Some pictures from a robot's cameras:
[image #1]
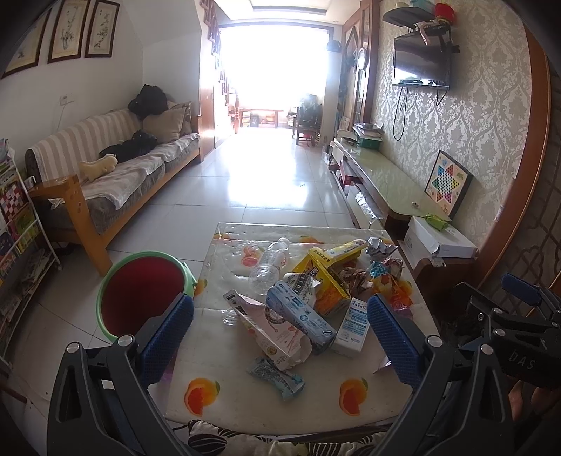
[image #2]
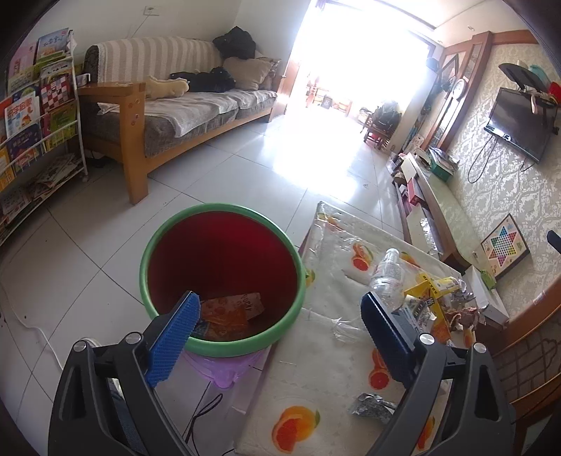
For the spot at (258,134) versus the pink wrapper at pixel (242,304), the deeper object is the spot at (258,134).
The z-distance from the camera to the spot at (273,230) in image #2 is thirty-six centimetres.
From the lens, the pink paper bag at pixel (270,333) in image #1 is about thirty-three centimetres away.
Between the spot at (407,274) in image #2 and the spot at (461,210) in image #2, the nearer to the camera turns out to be the spot at (407,274) in image #2.
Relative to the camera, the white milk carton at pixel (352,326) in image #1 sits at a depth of thirty-five centimetres.
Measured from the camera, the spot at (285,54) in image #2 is one hundred seventy-three centimetres away.
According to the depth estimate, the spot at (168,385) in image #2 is forty-seven centimetres from the camera.
